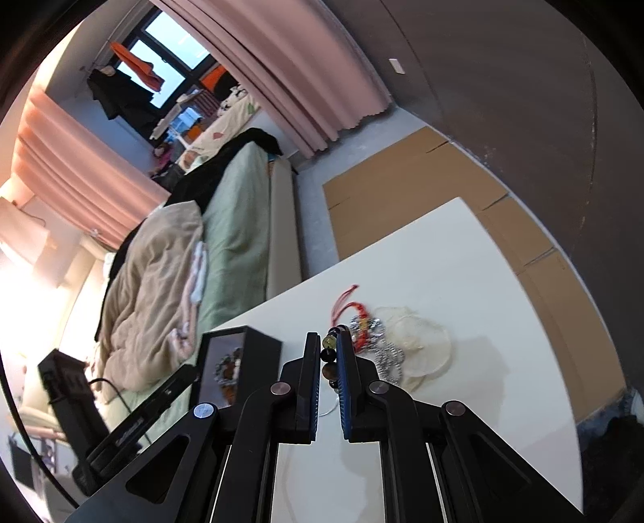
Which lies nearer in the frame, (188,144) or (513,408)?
(513,408)

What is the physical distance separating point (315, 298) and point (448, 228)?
17.2 centimetres

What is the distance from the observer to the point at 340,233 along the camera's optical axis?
3.390ft

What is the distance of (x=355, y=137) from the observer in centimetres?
144.4

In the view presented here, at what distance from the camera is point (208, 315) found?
1.518 ft

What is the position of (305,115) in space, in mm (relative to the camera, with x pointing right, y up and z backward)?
(-103, 883, -1320)

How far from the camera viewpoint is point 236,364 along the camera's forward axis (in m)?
0.29

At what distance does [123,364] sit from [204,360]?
55.8cm

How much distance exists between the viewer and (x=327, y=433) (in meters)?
0.20

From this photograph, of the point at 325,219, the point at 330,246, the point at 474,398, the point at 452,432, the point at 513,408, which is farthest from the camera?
the point at 325,219

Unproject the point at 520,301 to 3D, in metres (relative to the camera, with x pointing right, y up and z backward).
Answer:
(0.161, -0.029, -0.152)

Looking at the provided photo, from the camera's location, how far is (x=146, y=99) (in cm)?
149.4

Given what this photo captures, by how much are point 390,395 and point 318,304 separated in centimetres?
22.6

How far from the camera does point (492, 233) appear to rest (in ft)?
2.03

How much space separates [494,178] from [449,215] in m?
0.72

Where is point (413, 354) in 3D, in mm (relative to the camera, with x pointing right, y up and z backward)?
(77, -77, -188)

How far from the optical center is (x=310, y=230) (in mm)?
1172

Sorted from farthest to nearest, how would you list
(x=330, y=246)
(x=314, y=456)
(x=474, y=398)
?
1. (x=330, y=246)
2. (x=314, y=456)
3. (x=474, y=398)

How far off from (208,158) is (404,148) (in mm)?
1164

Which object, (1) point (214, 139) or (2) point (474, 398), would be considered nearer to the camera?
(2) point (474, 398)

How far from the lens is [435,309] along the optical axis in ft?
0.66

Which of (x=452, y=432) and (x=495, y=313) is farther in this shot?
(x=495, y=313)

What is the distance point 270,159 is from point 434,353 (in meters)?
1.27
